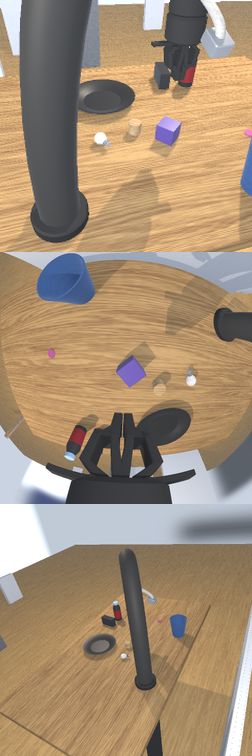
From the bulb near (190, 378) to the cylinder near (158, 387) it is 3.3 inches.
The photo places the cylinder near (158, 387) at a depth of 9.1 inches.
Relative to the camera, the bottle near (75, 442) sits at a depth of 10.3 inches.
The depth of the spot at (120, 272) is 6.3 inches.
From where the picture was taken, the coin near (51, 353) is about 9.1 inches away.
